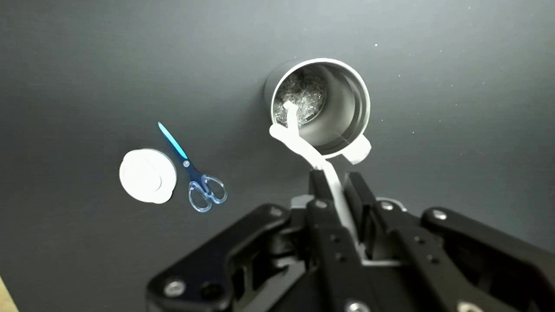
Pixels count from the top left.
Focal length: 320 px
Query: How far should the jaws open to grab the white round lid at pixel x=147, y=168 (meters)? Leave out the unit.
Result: 0.087
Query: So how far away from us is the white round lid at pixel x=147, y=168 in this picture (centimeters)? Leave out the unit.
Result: 49.5
